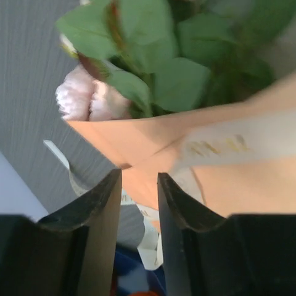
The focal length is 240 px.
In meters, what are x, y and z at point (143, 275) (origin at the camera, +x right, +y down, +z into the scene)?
(-0.009, 0.247, 0.465)

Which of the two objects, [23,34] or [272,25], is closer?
[272,25]

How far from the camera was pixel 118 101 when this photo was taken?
0.608ft

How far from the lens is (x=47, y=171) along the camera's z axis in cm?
53.6

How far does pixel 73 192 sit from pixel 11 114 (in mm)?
216

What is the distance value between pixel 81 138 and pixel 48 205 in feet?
1.235

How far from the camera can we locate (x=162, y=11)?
0.383ft

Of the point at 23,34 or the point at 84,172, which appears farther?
the point at 84,172

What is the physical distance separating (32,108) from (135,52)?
0.348 meters

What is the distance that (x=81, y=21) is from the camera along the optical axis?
142mm

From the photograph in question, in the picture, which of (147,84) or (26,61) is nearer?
(147,84)

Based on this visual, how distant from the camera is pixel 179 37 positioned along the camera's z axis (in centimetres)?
13.4

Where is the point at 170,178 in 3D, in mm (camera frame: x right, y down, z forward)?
(12, 16, 128)

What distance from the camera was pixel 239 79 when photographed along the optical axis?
0.534 ft

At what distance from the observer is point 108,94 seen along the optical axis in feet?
0.589

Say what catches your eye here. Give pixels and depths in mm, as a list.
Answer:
- pale pink roses (77, 99): 236 mm

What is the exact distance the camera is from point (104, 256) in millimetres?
86

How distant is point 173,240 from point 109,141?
159 millimetres
